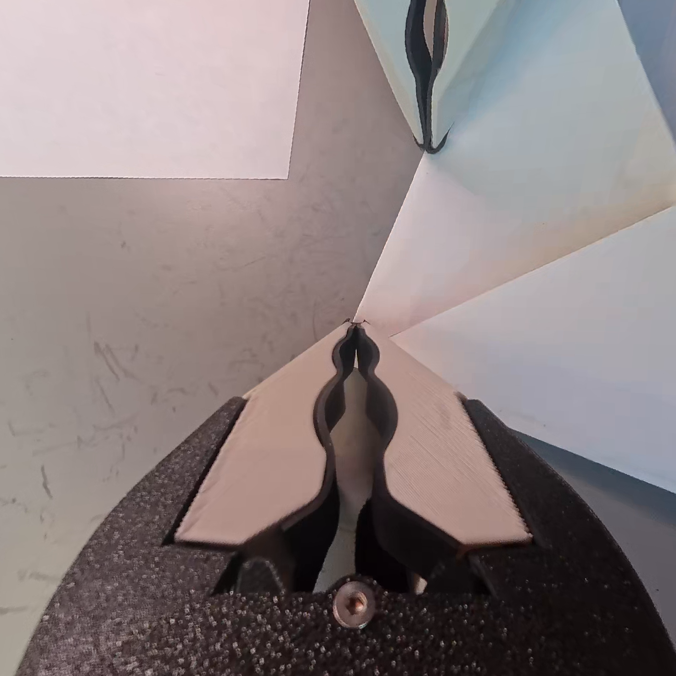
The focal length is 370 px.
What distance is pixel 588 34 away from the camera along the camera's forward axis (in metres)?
0.165

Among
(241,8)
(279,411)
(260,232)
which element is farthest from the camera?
(241,8)

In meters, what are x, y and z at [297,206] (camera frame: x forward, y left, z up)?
(0.173, 0.017, 0.057)

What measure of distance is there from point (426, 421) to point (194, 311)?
12.2cm

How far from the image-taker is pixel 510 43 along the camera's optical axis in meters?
0.171

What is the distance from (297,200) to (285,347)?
0.067 m

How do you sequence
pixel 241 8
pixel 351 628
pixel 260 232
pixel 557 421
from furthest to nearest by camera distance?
pixel 241 8
pixel 260 232
pixel 557 421
pixel 351 628

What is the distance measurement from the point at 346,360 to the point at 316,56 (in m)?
0.153

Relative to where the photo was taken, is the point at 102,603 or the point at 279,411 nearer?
the point at 102,603

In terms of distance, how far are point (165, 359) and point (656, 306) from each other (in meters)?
0.200

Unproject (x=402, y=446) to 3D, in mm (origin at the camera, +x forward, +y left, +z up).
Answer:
(81, -15, -25)

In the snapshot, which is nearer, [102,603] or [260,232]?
[102,603]

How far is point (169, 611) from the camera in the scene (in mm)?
53

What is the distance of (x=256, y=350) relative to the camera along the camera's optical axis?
0.527 ft

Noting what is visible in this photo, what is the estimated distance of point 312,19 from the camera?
19.3 centimetres

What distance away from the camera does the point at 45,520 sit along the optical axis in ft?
0.525

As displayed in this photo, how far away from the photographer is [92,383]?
0.171 metres

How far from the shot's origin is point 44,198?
0.651 ft

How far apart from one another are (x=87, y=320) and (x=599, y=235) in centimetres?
22.3

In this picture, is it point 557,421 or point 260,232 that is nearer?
point 557,421

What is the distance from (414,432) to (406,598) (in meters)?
0.039

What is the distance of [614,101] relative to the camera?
15.6cm

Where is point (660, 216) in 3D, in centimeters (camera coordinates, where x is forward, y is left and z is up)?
(14.1, -12.7, 4.7)
